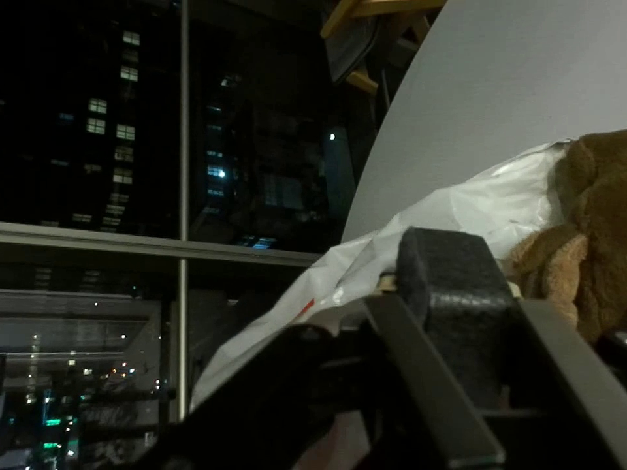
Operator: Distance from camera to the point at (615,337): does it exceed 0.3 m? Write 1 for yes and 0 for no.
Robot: 0
